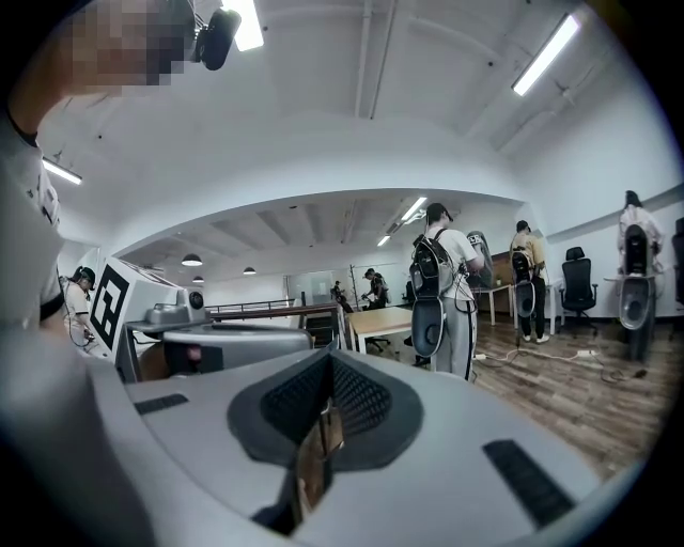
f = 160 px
Point (473, 221) appears at a camera distance of 9 ft.
From the lens, point (481, 229) is about 9 ft away.
The camera depth at point (436, 194) is 5 ft.
Ranking point (388, 251) and point (200, 188) by depth, the farther comes out as point (388, 251).
Point (219, 298) lies at roughly 19 ft from the camera.
The estimated depth of point (273, 266) from the camera is 20 ft.
